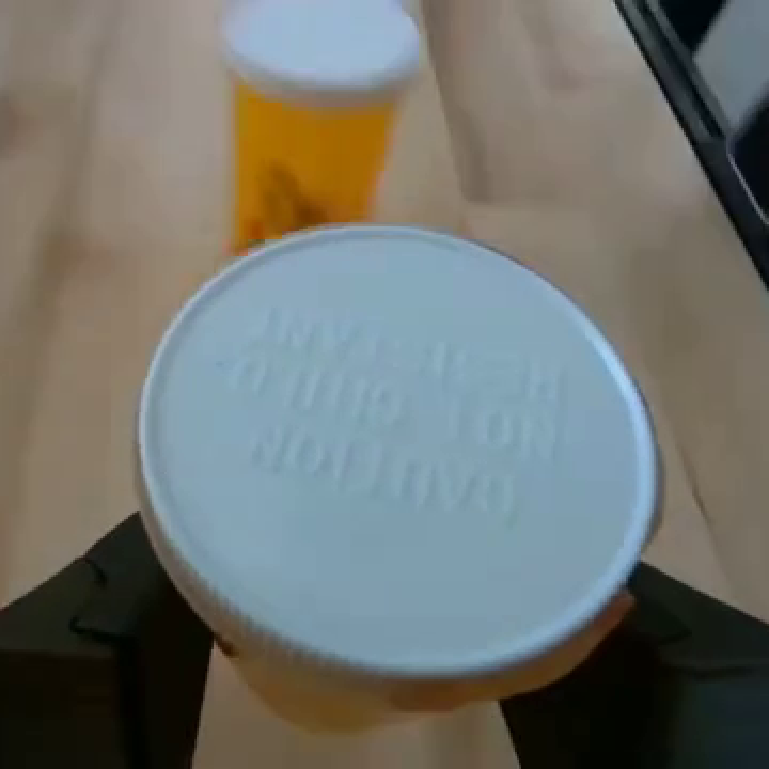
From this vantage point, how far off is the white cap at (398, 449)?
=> The depth is 6.3 centimetres.
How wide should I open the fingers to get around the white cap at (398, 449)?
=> Close to 4.7 centimetres.
